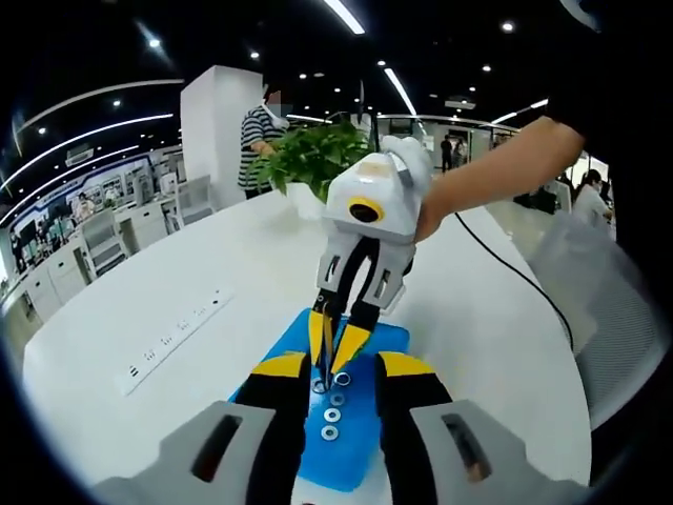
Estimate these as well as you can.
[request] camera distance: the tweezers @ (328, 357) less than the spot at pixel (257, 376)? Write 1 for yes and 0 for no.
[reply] 0
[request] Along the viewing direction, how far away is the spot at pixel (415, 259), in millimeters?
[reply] Approximately 450 mm.
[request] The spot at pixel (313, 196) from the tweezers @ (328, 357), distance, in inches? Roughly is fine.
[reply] It comes to 22 in.
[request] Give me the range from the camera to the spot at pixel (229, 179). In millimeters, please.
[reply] 2720 mm from the camera.
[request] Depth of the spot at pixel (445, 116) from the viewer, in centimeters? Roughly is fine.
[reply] 455 cm or so.
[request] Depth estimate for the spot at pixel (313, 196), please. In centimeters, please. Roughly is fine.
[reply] Looks like 66 cm.
